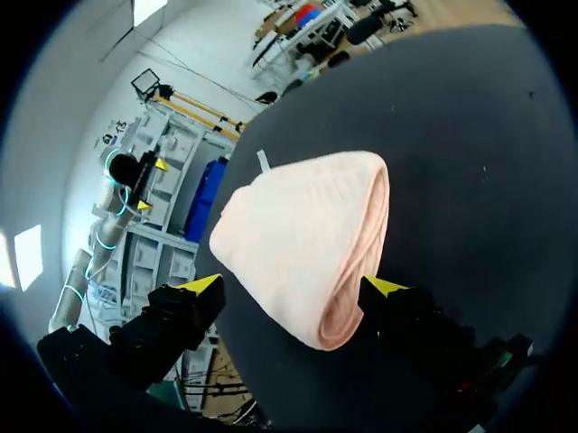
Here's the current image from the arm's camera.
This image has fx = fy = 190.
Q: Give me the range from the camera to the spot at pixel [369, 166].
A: 174 mm
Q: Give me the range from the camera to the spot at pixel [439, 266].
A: 108 mm
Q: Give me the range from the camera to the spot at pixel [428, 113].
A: 142 mm
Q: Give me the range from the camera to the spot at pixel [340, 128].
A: 255 mm
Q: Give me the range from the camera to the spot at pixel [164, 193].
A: 1435 mm
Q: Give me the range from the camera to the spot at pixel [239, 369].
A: 264 mm
